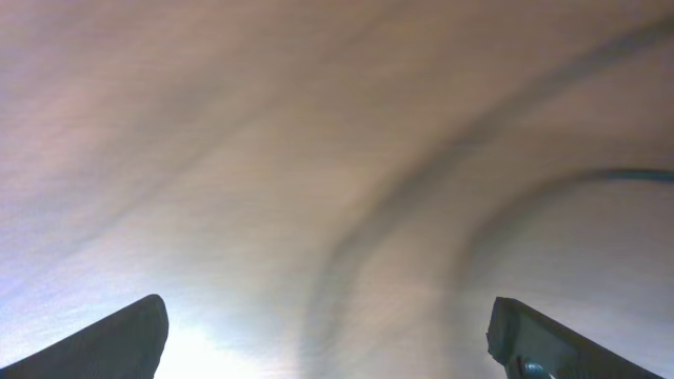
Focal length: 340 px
### Depth to the spot at (284,336), please. Reply in plain English.
The spot at (284,336) sits 17.7 centimetres from the camera.

### i need the depth for the spot at (53,188)
Reply in plain English.
From where the picture was taken, the spot at (53,188) is about 21.7 centimetres away.

### Depth estimate for the spot at (466,319), please. Reply in plain English.
The spot at (466,319) has a depth from the camera of 16.5 centimetres.

### What's the distance to the spot at (359,103) from the camera position? Reply in plain English.
The image puts the spot at (359,103) at a depth of 19.5 centimetres.

